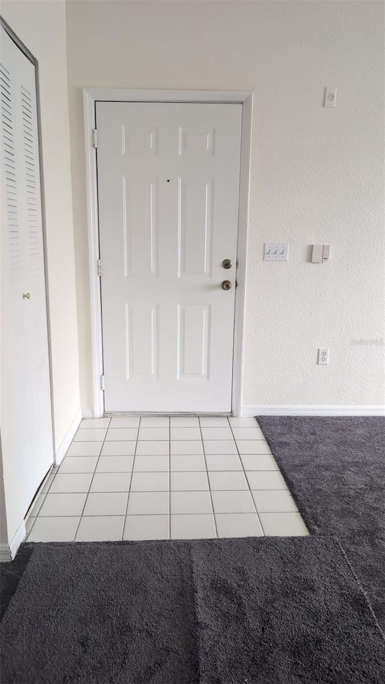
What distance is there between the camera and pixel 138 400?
3271mm

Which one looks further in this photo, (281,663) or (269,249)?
(269,249)

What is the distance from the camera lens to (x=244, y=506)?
2277 mm

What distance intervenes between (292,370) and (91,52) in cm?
230

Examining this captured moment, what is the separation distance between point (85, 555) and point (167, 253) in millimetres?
1828

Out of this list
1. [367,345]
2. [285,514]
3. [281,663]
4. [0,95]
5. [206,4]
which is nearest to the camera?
[281,663]

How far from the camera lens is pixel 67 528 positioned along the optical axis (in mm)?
2098

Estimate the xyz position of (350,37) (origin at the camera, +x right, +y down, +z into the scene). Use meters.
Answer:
(0.93, -1.79, 2.87)

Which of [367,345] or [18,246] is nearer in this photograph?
[18,246]

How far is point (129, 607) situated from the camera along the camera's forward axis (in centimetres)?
165

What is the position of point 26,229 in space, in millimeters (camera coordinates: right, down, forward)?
(-715, -482, 2092)

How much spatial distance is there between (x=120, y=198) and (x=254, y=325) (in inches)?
46.0

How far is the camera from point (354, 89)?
2924mm

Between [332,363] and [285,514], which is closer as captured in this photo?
[285,514]

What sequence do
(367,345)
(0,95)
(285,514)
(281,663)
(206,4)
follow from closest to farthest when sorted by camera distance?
(281,663) → (0,95) → (285,514) → (206,4) → (367,345)

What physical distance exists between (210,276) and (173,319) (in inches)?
14.2

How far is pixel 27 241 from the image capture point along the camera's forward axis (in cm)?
211

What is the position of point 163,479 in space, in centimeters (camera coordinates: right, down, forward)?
(-15, 71, 249)

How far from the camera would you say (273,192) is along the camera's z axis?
119 inches

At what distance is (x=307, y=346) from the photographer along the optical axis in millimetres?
3244

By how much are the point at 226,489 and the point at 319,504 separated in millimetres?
447

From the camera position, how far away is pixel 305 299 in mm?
3176

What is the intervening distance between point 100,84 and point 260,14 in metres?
1.01
